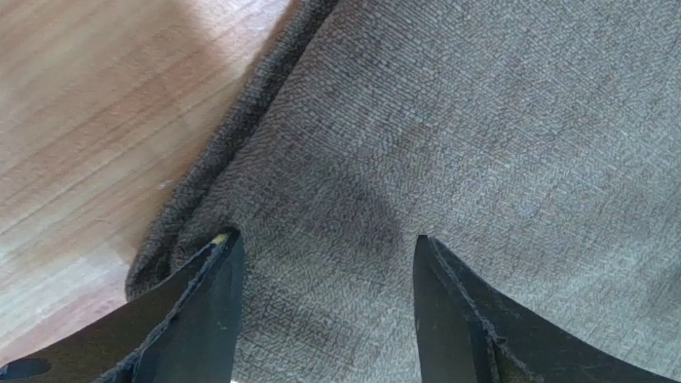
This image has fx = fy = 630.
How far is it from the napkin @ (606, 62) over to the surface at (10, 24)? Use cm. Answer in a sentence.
From the napkin @ (606, 62) to the surface at (10, 24) it is 14.6 centimetres.
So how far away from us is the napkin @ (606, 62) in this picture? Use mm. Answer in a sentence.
The z-distance from the camera to the napkin @ (606, 62) is 173 millimetres.
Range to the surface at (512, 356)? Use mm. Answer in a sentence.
Along the camera's viewing axis, the surface at (512, 356) is 81 millimetres out.
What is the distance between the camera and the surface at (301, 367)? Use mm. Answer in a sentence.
Relative to the camera, the surface at (301, 367) sits at a depth of 173 millimetres.
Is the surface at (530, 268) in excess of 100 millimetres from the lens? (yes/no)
yes
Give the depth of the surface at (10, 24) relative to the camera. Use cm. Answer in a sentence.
Looking through the camera, the surface at (10, 24) is about 11.5 centimetres away.
